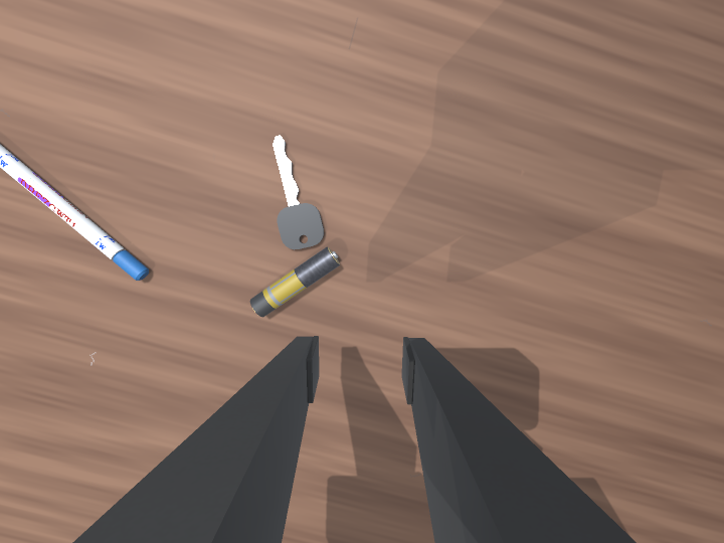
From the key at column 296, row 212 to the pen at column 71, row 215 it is 99 mm.
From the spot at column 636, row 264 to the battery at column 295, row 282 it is 164 mm.
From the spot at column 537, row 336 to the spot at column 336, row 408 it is 107 mm.
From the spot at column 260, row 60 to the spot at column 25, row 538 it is 270 mm.
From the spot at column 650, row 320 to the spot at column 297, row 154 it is 190 mm.
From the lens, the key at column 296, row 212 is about 160 mm away.
